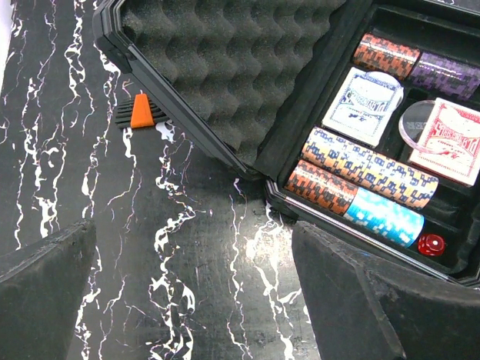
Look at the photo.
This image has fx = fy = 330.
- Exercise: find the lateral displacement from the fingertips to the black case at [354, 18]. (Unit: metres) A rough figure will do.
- Probably 0.19 m to the right.
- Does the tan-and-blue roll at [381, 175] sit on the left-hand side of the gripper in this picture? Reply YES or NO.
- NO
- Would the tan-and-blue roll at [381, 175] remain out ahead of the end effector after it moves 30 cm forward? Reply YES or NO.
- NO
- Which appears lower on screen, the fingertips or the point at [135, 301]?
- In the image, the point at [135, 301] appears lower than the fingertips.
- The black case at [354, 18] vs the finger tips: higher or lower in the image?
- The black case at [354, 18] is higher in the image.
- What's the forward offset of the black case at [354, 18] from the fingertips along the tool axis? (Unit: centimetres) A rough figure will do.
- That'd be 33 cm.
